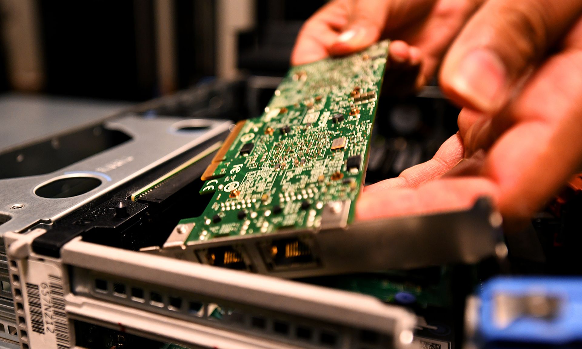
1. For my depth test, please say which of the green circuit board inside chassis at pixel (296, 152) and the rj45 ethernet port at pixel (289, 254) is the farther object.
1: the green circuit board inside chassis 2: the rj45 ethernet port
1
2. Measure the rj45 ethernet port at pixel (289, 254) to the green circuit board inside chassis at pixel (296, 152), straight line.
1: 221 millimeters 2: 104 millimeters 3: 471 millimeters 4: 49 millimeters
4
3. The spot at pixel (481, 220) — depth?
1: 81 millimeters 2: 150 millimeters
2
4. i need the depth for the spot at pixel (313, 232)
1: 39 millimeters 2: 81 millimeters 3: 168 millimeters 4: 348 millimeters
3
